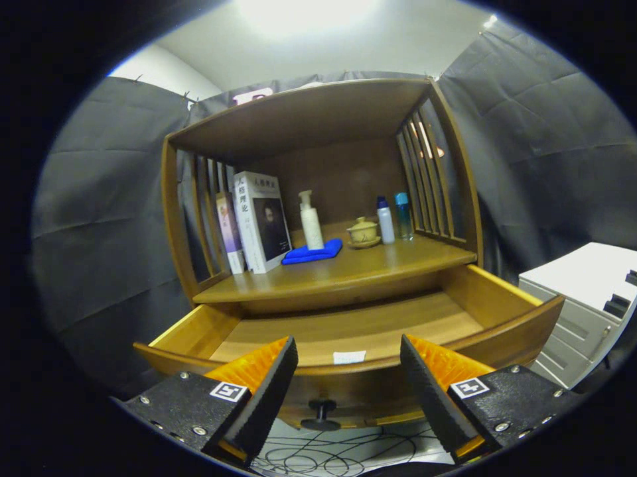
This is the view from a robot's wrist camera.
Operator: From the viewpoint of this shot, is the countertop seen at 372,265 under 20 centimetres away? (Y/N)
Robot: N
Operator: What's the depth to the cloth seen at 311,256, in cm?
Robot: About 52.8 centimetres from the camera.
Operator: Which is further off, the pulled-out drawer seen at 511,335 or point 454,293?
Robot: I'd go with point 454,293.
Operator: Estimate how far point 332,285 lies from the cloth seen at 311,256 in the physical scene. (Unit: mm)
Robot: About 210 millimetres apart.
